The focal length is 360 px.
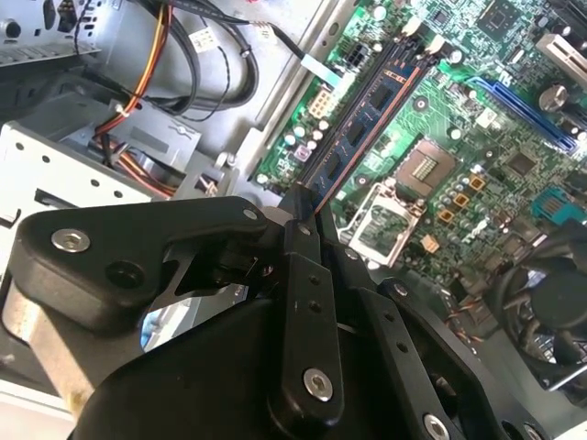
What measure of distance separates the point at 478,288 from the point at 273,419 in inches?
12.74

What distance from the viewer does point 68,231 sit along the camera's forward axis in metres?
0.071

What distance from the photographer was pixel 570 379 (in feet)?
0.767

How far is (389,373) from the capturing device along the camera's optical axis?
0.072 metres

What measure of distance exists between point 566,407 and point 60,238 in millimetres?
302

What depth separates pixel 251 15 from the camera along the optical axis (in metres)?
0.259

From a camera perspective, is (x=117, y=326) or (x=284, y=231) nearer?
(x=117, y=326)

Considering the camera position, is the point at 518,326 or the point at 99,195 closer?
the point at 99,195

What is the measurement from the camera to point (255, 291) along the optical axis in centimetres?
11.0

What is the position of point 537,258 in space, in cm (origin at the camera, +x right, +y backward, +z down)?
(19.1, -28.2, 3.0)

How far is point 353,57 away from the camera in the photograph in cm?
25.9

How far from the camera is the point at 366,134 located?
0.141 metres

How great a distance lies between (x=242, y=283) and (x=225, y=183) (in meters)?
0.180

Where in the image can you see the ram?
[368,119]

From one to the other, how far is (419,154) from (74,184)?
9.70 inches

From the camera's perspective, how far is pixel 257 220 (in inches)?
4.44

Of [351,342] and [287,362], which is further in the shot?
[351,342]

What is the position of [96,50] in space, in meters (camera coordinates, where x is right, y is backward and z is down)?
(-0.138, -0.253, -0.119)
